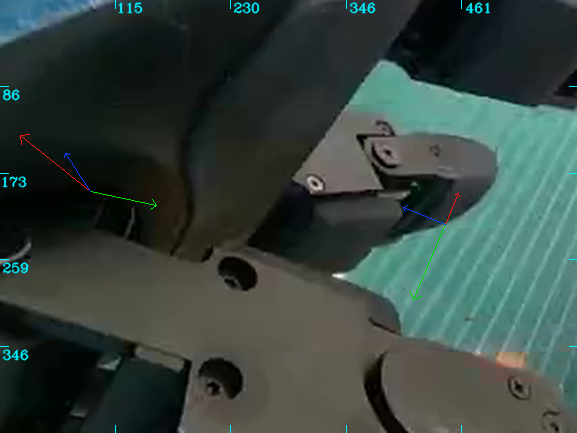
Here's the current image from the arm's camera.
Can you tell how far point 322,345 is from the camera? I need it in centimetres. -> 7.5
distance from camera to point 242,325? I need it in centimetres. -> 7.2
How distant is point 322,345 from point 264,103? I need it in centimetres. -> 2.4
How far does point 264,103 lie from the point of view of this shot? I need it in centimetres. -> 7.3
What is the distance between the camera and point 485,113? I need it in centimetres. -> 47.2
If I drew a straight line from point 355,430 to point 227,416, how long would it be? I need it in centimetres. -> 1.3
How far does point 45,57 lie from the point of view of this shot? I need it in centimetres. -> 5.7
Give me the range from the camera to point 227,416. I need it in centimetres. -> 6.5
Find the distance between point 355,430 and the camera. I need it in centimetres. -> 7.1
